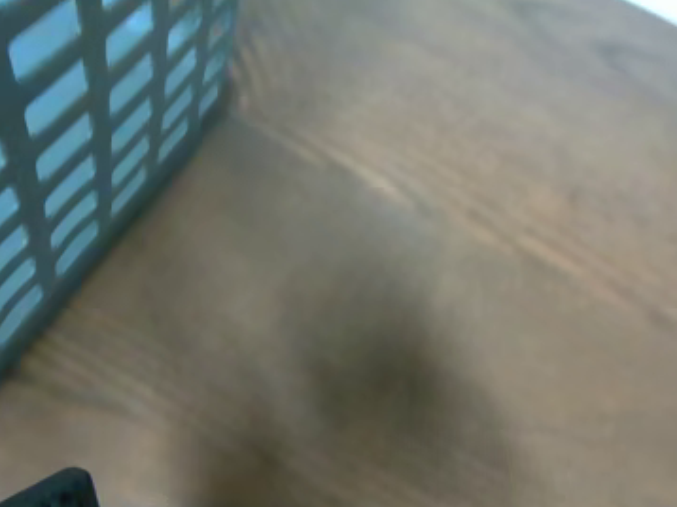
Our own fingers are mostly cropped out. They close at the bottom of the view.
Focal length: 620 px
To center the grey basket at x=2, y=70 on the gripper's axis, what sideways and vertical motion is required?

Left: 3.8 inches, then up: 2.1 inches.

Tell me how much farther the gripper must advance to line up with the grey basket.

3.6 inches.

